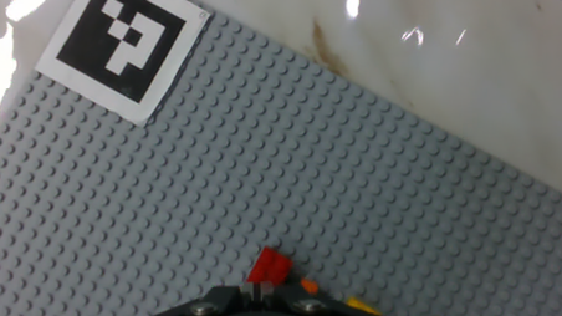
1. how far is the surface at (40, 1) from the surface at (282, 243) in real life
I need it in m. Roughly is fine.
0.18 metres
2. how far away is the surface at (23, 72) from the camera in this shot
I need it in m. Roughly is fine.
0.29 metres
3. Along the viewing direction, how far away is the surface at (540, 41) (m)? Roughly is fine.
0.29 metres
4. distance camera the surface at (282, 243)
I need it in m. Roughly is fine.
0.29 metres
5. How far back from the lens is the surface at (40, 1) (m)? Roughly is fine.
0.29 metres
6. Find the depth of the surface at (359, 88). I need it in m. Roughly is fine.
0.29 metres
